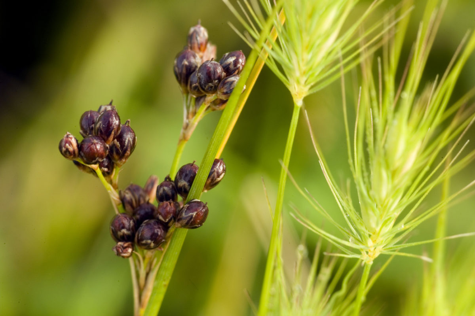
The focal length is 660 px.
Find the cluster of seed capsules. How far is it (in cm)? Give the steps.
Position in the image: (163, 215)
Edge pixels: (114, 239), (225, 165)
Size in the image = √((225 − 114)² + (239 − 165)²) = 133 px
Real size ≈ 1.0 cm
Distance from the camera = focal length × real size ÷ size in the image = 660 × 1.0 ÷ 133 = 5.0 cm
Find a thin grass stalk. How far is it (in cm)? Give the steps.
Position in the image: (204, 169)
Edge pixels: (147, 314), (280, 0)
Size in the image = √((280 − 147)² + (314 − 0)²) = 341 px
Real size ≈ 2.5 cm
Distance from the camera = focal length × real size ÷ size in the image = 660 × 2.5 ÷ 341 = 4.8 cm
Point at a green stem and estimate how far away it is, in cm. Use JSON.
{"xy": [177, 158], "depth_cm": 5.3}
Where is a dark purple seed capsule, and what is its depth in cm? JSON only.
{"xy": [123, 144], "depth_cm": 5.2}
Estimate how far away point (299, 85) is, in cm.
4.5
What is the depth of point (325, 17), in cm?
4.5
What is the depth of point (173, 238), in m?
0.051
